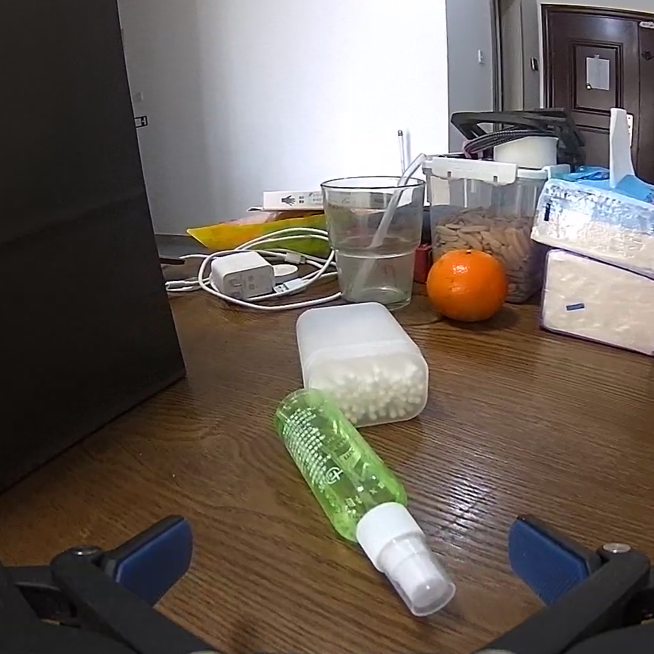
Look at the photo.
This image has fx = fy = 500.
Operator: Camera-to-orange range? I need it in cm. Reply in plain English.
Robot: The orange sits about 36.3 centimeters away.
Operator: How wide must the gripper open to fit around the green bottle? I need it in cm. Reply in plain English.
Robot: Around 3.1 centimeters across.
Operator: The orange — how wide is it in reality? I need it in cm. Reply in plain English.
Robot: Around 6.4 centimeters across.
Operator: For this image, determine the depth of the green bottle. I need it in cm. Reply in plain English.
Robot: 18.8 centimeters, roughly.
